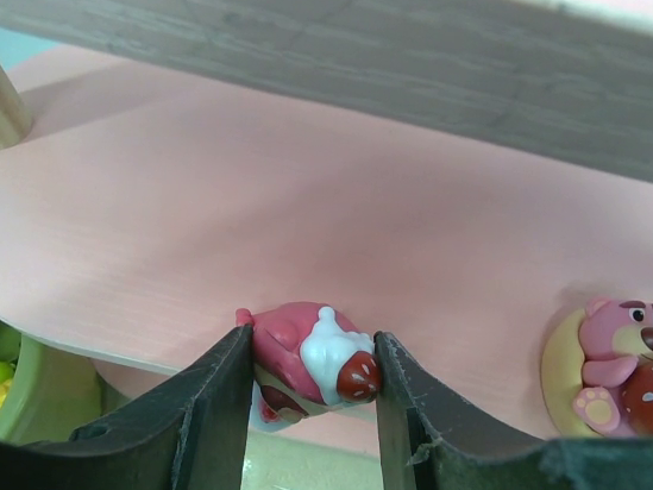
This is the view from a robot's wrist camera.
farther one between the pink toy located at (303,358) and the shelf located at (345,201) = shelf
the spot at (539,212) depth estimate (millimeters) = 231
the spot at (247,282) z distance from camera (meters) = 0.19
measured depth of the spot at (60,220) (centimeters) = 20
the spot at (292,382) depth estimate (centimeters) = 12
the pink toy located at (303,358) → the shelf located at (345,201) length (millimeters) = 112
